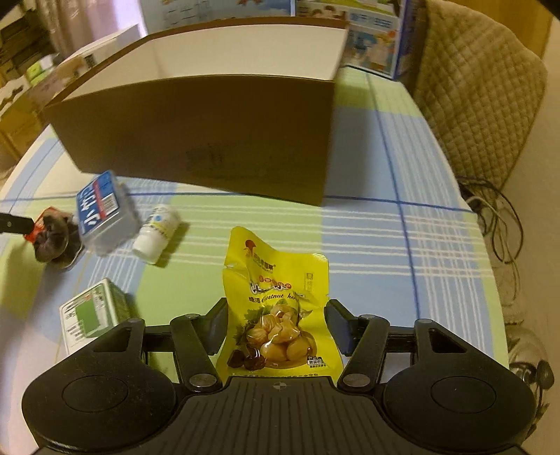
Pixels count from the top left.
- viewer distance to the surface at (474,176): 0.599 m
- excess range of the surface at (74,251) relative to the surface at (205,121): 0.031 m
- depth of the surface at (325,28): 0.265 m
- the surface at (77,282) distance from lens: 0.197 m
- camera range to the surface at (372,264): 0.197 m
